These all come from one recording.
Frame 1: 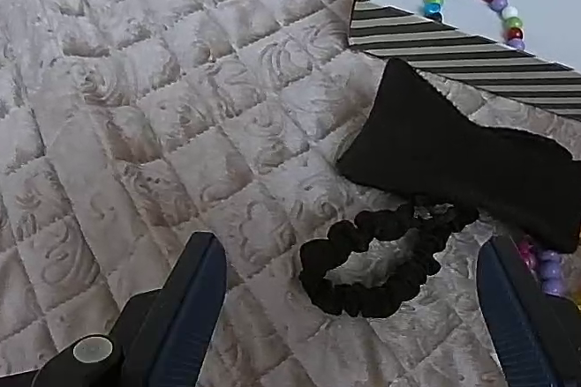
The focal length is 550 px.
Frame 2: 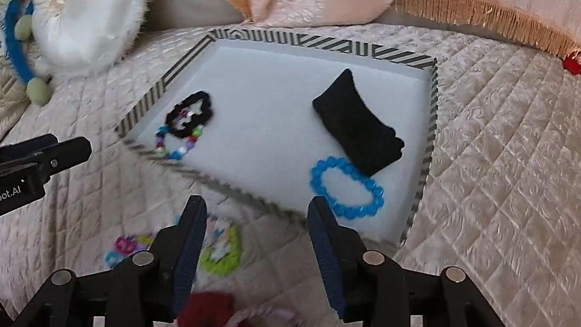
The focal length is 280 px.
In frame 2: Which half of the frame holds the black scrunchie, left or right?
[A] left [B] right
A
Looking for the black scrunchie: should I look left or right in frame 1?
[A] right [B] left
A
